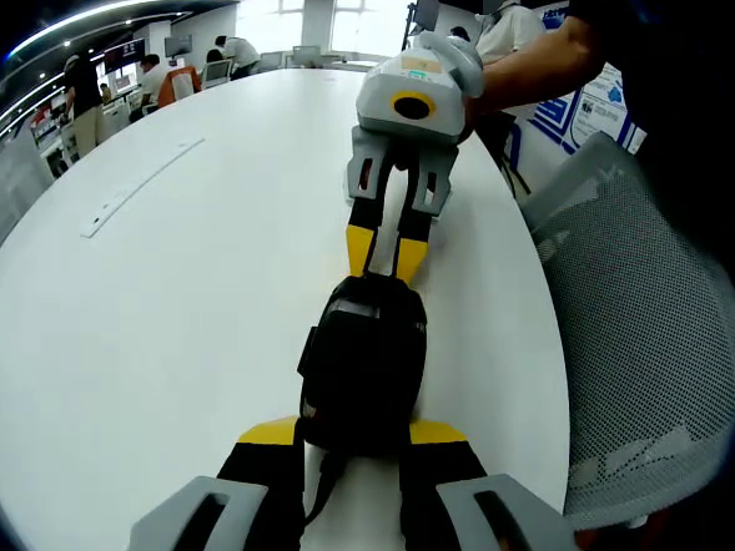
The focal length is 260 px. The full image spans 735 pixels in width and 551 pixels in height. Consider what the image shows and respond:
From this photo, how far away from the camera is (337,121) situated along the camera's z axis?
48.4 cm

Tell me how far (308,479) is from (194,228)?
0.851 feet

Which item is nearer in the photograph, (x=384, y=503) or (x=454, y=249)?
(x=384, y=503)

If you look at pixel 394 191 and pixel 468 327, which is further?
pixel 394 191

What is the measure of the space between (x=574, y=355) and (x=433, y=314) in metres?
0.191

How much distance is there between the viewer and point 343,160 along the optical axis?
14.11 inches

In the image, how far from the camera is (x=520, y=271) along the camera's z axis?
0.253 meters

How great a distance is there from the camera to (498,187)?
0.375 meters

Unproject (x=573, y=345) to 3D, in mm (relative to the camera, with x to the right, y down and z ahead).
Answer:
(237, 77, 228)

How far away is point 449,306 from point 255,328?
15.5 cm

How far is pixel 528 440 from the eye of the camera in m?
0.141

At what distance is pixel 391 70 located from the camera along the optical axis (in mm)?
126

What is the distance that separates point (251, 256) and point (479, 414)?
22.7 centimetres

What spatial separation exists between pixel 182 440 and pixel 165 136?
0.678 metres

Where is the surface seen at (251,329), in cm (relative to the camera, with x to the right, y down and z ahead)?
(-8.5, 3.9, 17.8)

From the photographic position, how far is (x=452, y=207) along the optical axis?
31.0 cm

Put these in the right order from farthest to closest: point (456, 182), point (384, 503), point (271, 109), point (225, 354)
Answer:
point (271, 109) > point (456, 182) > point (225, 354) > point (384, 503)

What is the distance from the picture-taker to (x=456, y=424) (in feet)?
0.492

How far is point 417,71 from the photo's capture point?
127 millimetres

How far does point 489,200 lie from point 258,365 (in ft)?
1.153

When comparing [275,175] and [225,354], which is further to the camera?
[275,175]

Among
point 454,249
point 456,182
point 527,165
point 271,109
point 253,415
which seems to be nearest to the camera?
point 253,415

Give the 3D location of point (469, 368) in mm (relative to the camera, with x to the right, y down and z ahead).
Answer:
(76, 68, 178)
